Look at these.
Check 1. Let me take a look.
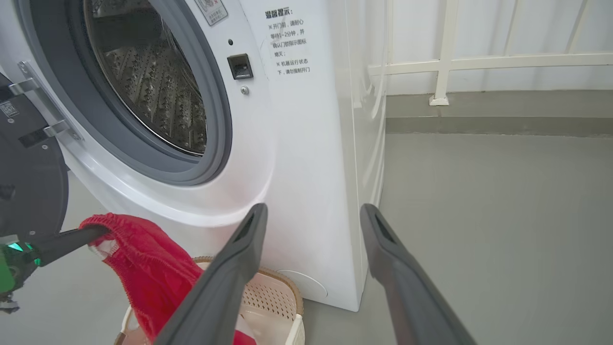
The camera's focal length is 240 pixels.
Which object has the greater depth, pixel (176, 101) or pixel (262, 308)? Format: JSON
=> {"value": "pixel (176, 101)"}
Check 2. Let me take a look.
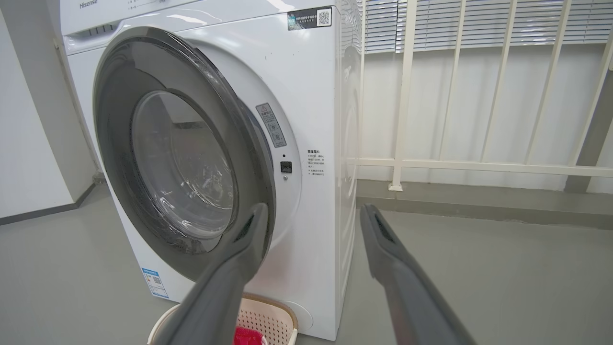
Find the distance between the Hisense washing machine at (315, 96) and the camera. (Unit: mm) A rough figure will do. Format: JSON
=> {"value_mm": 382}
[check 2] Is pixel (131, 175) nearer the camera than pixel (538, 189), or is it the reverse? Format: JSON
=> {"value": "pixel (131, 175)"}
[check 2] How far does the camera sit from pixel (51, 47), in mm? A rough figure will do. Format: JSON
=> {"value_mm": 1487}
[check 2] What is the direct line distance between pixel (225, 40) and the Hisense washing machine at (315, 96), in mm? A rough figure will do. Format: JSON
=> {"value_mm": 180}
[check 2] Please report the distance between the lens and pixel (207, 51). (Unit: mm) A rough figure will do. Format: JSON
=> {"value_mm": 417}
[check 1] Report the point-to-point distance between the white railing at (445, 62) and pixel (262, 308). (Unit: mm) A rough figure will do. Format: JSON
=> {"value_mm": 1089}
